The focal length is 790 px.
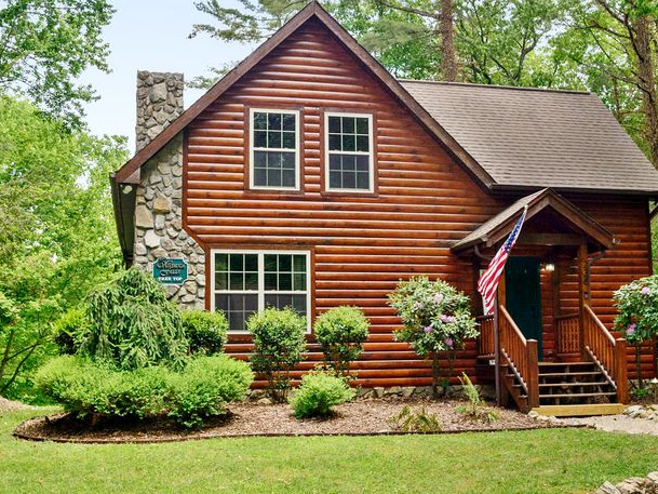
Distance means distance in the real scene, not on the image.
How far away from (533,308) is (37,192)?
10084 millimetres

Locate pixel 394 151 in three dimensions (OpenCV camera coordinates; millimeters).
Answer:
(1363, -1949, 16002)

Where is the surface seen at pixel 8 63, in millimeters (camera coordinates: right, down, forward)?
(-9216, -5302, 22880)

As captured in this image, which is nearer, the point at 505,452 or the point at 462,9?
the point at 505,452

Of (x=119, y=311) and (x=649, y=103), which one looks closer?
(x=119, y=311)

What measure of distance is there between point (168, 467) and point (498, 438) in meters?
4.32

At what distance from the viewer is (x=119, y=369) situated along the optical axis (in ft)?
38.1

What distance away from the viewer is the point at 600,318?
16.5m

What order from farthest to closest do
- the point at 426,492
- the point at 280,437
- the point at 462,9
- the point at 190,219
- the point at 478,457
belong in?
the point at 462,9, the point at 190,219, the point at 280,437, the point at 478,457, the point at 426,492

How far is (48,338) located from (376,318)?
1770 centimetres

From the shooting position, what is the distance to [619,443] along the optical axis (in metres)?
9.40

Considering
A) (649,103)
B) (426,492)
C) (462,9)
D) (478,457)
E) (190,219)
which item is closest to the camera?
(426,492)

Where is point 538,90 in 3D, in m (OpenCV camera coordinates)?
(5.35, -3.99, 19.74)

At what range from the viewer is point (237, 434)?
10.6 meters

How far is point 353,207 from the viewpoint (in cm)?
1567

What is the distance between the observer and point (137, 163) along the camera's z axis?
14.5 m

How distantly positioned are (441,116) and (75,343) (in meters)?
9.77

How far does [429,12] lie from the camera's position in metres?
25.4

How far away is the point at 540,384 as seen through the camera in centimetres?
1390

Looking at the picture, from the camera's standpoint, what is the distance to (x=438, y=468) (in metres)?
8.25

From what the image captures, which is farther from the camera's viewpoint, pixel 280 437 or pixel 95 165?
pixel 95 165

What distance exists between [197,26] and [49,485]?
24.3m

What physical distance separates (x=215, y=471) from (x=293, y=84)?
367 inches
